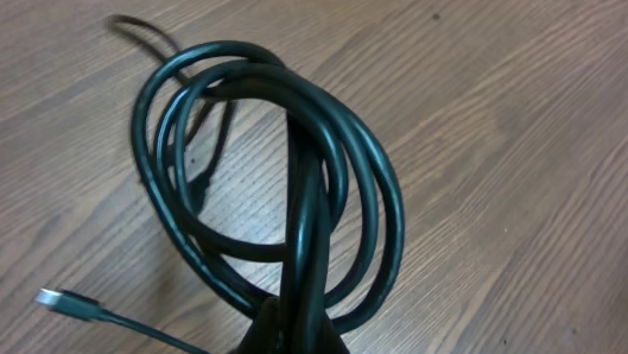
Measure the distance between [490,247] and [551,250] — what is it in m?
0.074

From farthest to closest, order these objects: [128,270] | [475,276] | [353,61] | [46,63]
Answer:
[353,61] → [475,276] → [46,63] → [128,270]

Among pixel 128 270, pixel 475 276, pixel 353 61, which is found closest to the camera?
pixel 128 270

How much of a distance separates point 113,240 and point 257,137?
0.152 m

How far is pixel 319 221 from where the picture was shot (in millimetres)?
85

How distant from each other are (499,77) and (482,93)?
1.35 inches

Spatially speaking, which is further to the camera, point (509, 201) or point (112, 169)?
point (509, 201)

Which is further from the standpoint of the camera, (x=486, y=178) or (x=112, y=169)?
(x=486, y=178)

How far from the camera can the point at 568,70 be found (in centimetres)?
48.8

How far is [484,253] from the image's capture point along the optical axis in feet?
1.289

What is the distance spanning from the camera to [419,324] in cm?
35.7

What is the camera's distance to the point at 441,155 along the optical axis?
40.9 cm

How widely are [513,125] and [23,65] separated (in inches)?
19.49

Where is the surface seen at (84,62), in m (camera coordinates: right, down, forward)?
(-0.207, -0.103, 0.340)

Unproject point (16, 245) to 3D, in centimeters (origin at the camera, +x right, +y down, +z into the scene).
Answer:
(-23.3, 5.3, 29.0)

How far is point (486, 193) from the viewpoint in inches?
16.21

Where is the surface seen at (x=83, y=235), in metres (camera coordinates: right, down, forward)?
(-0.187, 0.048, 0.303)

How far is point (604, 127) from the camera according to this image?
47.9 cm

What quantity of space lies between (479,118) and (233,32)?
27.9cm

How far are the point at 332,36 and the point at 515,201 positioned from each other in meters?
0.263

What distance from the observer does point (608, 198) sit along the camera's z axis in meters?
0.451

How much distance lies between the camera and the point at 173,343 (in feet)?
0.986
